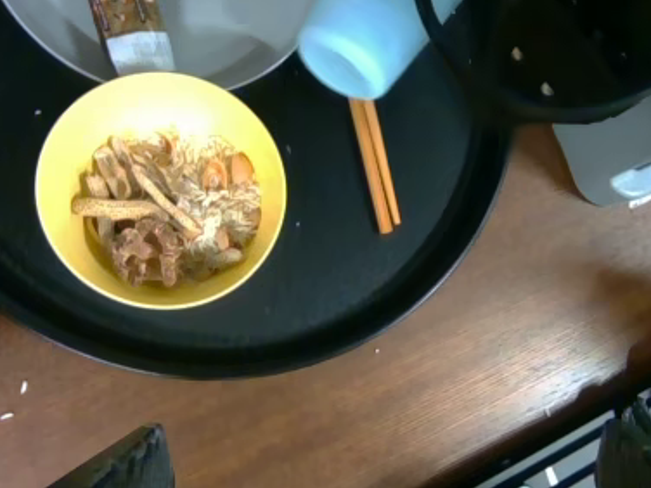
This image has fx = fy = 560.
The yellow bowl is approximately 4.7 inches in width.
The yellow bowl lies at roughly 11.9 inches from the camera.
